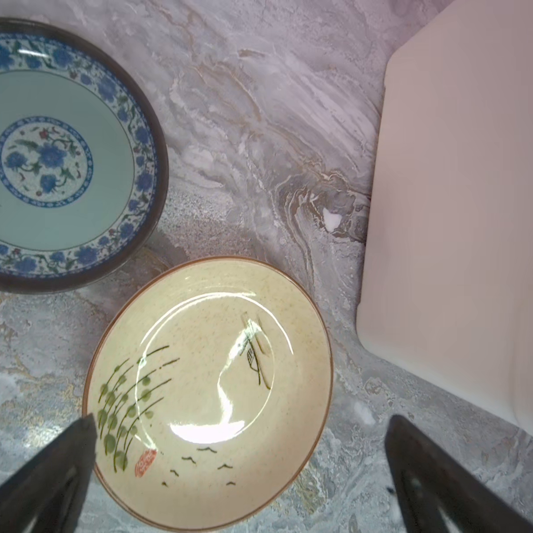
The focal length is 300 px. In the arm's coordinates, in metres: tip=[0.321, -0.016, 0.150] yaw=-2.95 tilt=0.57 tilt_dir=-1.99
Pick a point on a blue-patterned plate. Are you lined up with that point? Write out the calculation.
Blue-patterned plate: at (17, 150)
Spot straight below the gripper: (173, 334)
Error right in the picture ≈ -0.097 m
Error up in the picture ≈ 0.116 m
Picture right, in the arm's axes = (cos(yaw), sin(yaw)) = (cos(-2.95), sin(-2.95)) = (-0.982, -0.190)
Picture up, in the arm's axes = (-sin(yaw), cos(yaw)) = (0.190, -0.982)
Move = error right × picture right + error up × picture up = -0.097 × (-0.982, -0.190) + 0.116 × (0.190, -0.982) = (0.117, -0.095) m
Goal = tip + move = (0.321, -0.016) + (0.117, -0.095) = (0.438, -0.111) m
Length of the move = √(0.117² + (-0.095)²) = 0.151 m
Lined up (within 0.02 m)? 0.151 ≥ 0.02, so no
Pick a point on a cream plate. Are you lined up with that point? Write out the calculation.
Cream plate: at (209, 387)
Spot straight below the gripper: (173, 334)
Error right in the picture ≈ 0.027 m
Error up in the picture ≈ -0.041 m
Picture right, in the arm's axes = (cos(yaw), sin(yaw)) = (cos(-2.95), sin(-2.95)) = (-0.982, -0.190)
Picture up, in the arm's axes = (-sin(yaw), cos(yaw)) = (0.190, -0.982)
Move = error right × picture right + error up × picture up = 0.027 × (-0.982, -0.190) + (-0.041) × (0.190, -0.982) = (-0.034, 0.035) m
Goal = tip + move = (0.321, -0.016) + (-0.034, 0.035) = (0.287, 0.019) m
Length of the move = √((-0.034)² + 0.035²) = 0.049 m
Lined up (within 0.02 m)? 0.049 ≥ 0.02, so no
